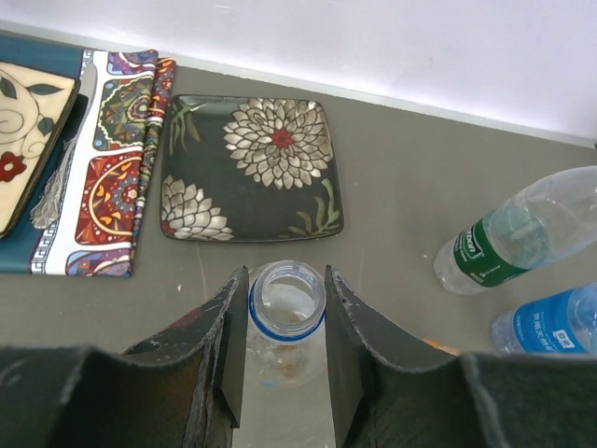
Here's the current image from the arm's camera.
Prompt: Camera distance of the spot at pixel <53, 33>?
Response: 479 millimetres

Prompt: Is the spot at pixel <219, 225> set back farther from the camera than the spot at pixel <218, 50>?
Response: No

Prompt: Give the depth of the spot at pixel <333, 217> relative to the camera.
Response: 404 millimetres

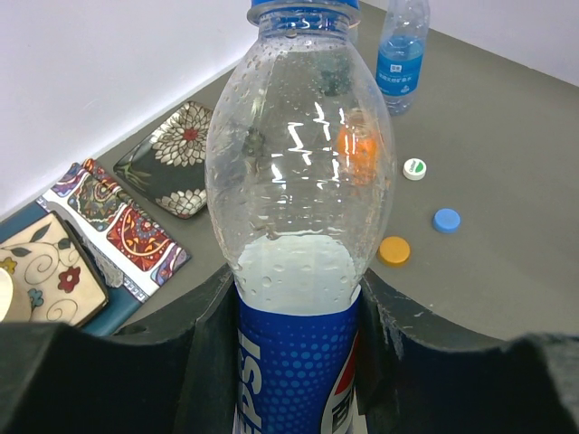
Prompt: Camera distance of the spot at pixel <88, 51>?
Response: 553 millimetres

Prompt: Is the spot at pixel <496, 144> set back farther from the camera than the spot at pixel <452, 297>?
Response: Yes

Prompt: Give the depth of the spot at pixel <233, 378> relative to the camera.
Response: 109 millimetres

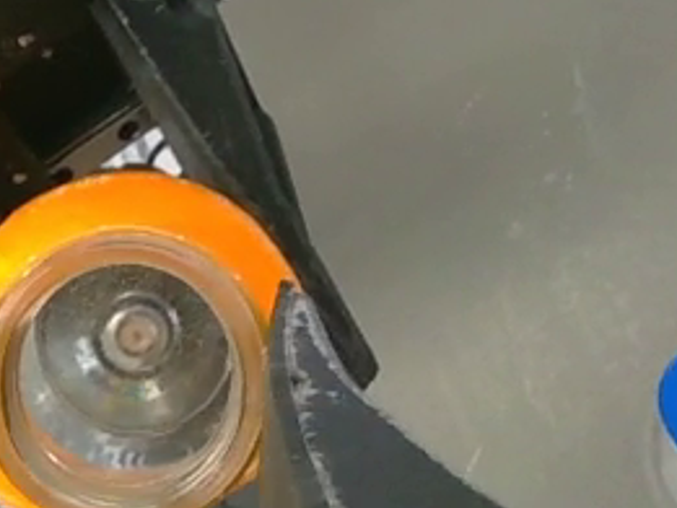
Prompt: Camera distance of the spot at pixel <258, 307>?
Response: 150 millimetres

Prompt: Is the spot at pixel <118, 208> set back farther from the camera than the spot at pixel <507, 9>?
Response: No

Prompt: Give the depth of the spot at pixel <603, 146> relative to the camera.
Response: 559 millimetres

